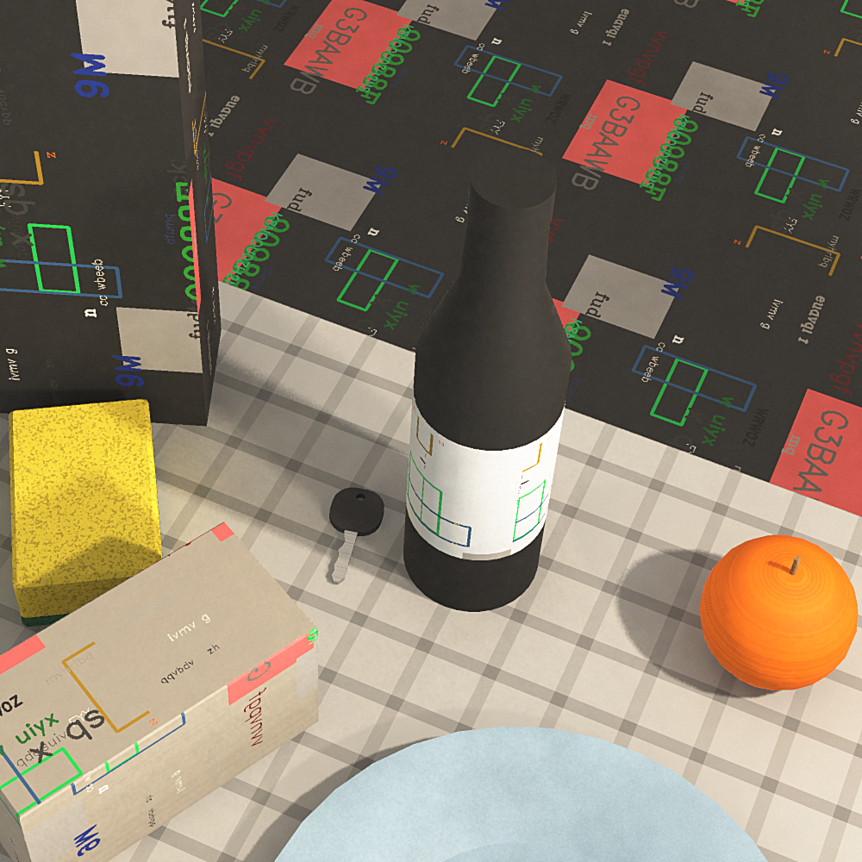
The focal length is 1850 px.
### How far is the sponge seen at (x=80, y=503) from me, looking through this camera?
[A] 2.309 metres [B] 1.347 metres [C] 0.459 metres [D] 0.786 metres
D

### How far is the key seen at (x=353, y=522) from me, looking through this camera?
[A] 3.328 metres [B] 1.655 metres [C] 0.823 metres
C

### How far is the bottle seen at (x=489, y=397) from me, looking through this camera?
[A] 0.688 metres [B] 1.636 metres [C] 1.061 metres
A

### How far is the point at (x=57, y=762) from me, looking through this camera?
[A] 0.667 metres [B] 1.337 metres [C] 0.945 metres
A

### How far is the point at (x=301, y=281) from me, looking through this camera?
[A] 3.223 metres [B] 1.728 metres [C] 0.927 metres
B

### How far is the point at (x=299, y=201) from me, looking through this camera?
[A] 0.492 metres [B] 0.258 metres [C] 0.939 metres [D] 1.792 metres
D

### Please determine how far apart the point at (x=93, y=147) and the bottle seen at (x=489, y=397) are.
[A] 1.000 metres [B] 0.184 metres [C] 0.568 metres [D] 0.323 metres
B

